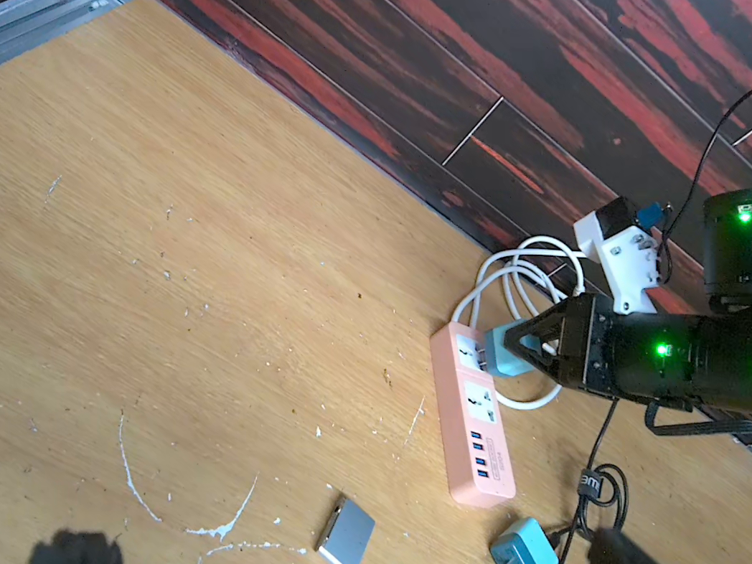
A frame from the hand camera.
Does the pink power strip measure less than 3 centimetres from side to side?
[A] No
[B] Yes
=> [A]
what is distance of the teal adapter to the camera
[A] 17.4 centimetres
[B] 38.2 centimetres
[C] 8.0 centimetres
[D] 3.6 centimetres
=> [B]
